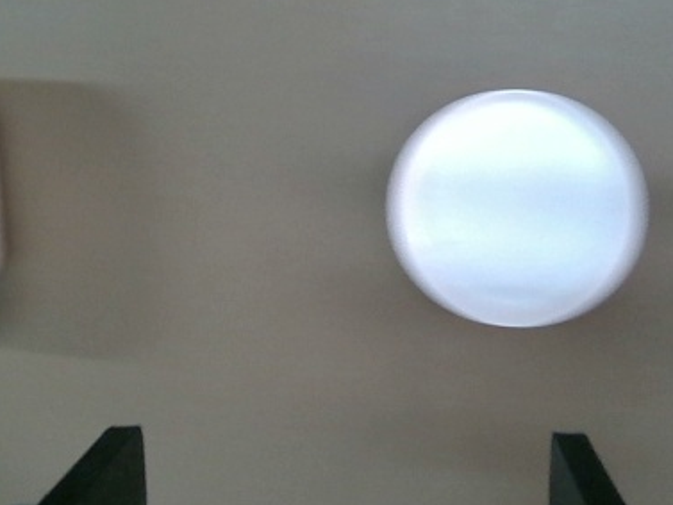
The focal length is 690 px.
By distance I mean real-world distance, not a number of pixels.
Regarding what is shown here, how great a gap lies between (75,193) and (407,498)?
15.95 inches

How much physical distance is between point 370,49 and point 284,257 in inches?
7.52

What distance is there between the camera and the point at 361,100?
0.55 metres

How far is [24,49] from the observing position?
0.62 meters

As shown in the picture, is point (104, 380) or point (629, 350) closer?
point (629, 350)

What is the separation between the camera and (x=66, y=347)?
0.69 meters

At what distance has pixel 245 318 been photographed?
24.72 inches

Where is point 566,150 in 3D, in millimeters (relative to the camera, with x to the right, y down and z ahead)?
(174, -76, 504)

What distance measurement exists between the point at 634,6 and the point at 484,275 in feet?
0.76

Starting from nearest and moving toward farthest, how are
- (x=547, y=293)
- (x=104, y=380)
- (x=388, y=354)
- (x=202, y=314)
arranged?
(x=547, y=293) → (x=388, y=354) → (x=202, y=314) → (x=104, y=380)

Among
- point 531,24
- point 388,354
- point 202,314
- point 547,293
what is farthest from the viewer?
point 202,314

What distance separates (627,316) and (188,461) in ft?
1.39

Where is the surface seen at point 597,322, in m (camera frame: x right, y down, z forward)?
(0.207, 0.055, 0.537)

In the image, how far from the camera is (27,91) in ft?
2.08

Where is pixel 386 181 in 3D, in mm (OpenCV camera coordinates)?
(41, -58, 559)

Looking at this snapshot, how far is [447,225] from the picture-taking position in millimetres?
548

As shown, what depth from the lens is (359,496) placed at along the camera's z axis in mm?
639

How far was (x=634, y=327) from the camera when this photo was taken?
53.0 cm

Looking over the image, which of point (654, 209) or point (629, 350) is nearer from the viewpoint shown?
point (654, 209)

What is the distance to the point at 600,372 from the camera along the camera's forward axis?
0.55 metres

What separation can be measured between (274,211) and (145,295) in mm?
153

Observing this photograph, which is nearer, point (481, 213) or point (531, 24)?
point (531, 24)

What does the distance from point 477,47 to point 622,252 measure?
0.19m
